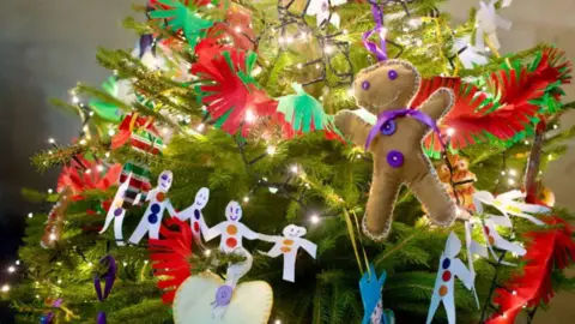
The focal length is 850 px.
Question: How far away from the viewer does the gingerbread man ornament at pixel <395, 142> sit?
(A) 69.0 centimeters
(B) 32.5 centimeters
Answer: (A)

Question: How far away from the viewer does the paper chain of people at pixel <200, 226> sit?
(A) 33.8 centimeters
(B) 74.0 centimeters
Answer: (B)

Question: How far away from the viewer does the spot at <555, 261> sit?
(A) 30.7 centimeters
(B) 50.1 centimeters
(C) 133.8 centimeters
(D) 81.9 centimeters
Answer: (D)

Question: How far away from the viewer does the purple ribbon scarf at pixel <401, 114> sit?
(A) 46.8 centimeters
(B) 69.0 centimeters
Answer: (B)

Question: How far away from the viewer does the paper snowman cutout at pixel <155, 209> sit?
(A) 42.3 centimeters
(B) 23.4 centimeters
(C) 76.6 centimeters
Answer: (C)

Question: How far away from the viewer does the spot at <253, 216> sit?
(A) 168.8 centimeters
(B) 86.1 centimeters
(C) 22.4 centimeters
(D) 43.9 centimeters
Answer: (B)

